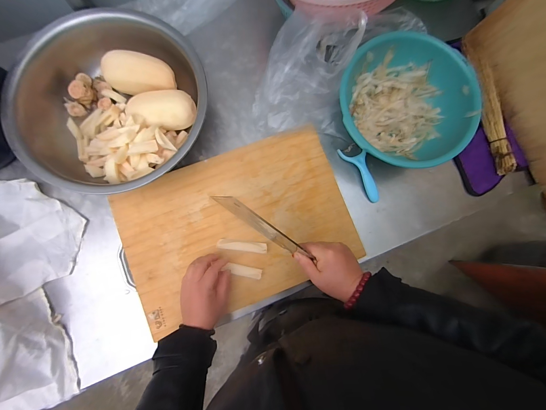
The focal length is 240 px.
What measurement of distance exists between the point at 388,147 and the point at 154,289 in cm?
59.8

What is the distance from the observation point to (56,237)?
1.694 feet

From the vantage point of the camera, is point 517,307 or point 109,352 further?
point 517,307

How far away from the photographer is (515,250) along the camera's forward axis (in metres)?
1.06

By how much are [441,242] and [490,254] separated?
205 mm

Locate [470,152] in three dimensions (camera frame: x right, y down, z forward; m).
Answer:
(0.488, -0.129, 0.596)

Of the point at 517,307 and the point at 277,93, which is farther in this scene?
the point at 517,307

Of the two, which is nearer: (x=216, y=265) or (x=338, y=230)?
(x=216, y=265)

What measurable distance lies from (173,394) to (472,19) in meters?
1.11

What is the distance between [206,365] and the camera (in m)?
0.41

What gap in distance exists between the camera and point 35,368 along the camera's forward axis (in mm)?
469

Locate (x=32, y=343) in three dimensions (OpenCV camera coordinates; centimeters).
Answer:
(-46.3, 26.7, 46.5)

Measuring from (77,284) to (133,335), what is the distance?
0.543ft

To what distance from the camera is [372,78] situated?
0.56m

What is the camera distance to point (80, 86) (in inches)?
20.65

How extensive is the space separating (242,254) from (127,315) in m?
0.30

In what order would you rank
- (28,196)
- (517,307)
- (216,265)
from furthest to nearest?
(517,307)
(28,196)
(216,265)

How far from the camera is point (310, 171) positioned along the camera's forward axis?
53.7cm

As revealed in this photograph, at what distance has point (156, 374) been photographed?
0.37m

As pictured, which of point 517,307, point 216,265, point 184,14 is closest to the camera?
point 216,265

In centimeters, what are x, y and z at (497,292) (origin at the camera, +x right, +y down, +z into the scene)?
(114.7, 44.9, 123.3)

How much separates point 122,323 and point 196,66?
56.9 centimetres

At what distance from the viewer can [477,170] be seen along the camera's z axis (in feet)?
1.93
